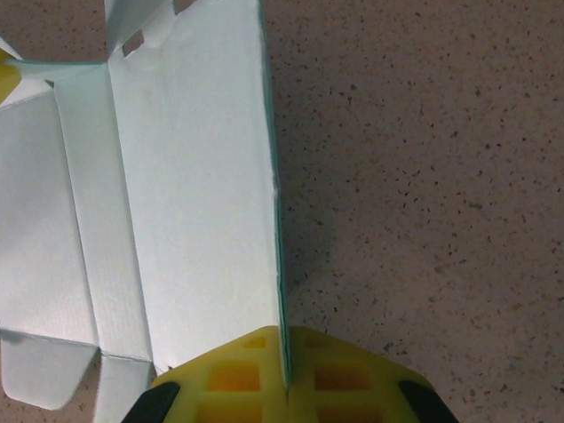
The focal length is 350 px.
Between point (x=344, y=48) and point (x=233, y=373), the greater distance from the camera belongs to point (x=344, y=48).
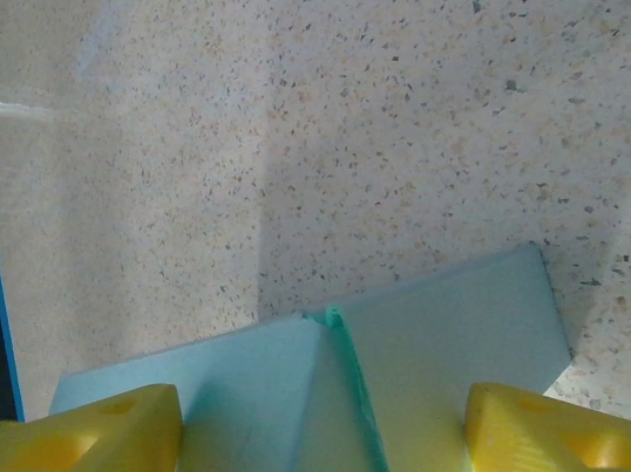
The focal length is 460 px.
Between point (x=154, y=230) and point (x=290, y=334), the greater distance from the camera belongs to point (x=154, y=230).
